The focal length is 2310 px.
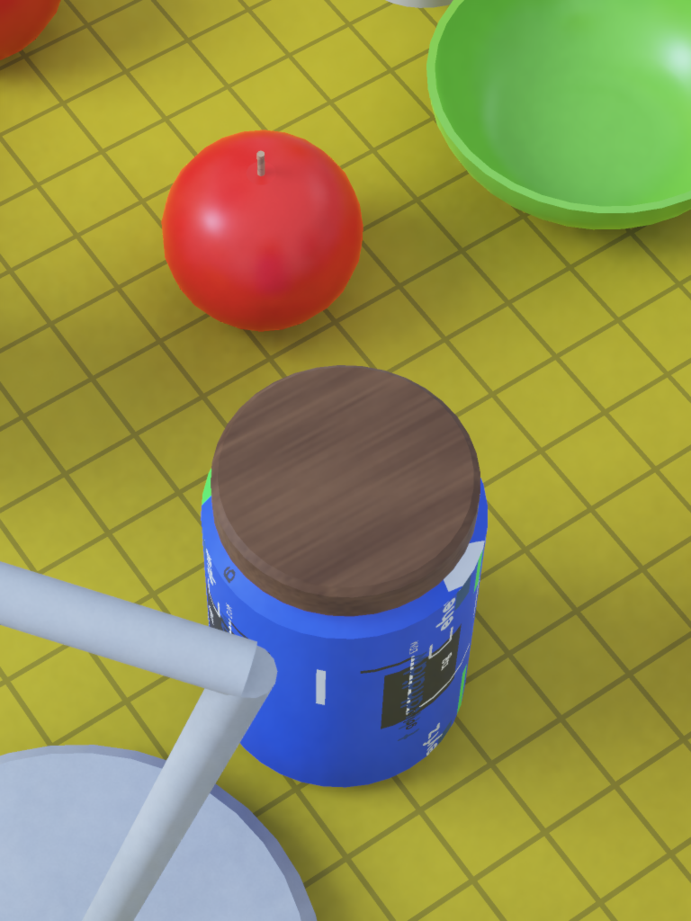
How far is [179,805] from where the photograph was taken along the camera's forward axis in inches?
20.28

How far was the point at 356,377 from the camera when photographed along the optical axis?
646 mm

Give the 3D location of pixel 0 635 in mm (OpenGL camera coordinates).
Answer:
(-111, -56, -744)

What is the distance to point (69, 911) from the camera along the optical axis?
0.678 metres

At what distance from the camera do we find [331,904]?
27.52 inches

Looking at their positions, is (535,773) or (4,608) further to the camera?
(535,773)

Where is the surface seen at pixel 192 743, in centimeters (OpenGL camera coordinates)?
(-3.2, -6.0, -48.7)

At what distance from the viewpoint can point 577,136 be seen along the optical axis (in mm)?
850

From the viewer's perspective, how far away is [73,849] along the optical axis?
688 mm

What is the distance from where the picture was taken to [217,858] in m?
0.687

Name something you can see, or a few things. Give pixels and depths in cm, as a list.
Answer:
- jar (347, 567): 61.4 cm

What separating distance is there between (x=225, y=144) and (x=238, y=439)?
174mm

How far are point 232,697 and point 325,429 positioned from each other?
0.610 ft

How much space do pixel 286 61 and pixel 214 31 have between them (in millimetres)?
31

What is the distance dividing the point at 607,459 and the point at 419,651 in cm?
16.2

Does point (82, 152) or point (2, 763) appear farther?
point (82, 152)

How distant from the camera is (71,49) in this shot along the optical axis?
0.873 m
